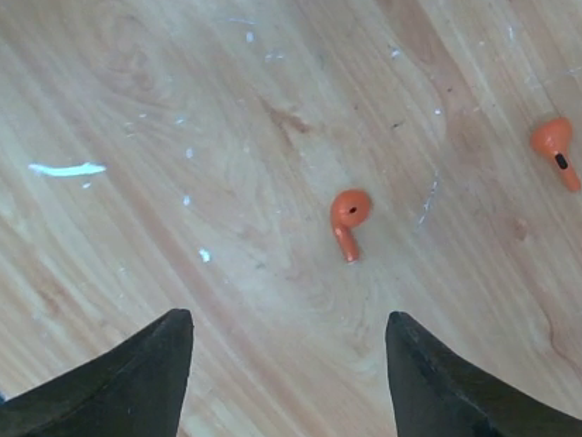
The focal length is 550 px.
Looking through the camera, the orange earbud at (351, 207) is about 22.9 centimetres away.
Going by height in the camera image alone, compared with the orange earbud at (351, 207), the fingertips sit lower.
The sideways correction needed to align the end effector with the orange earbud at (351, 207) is 2.3 centimetres to the right.
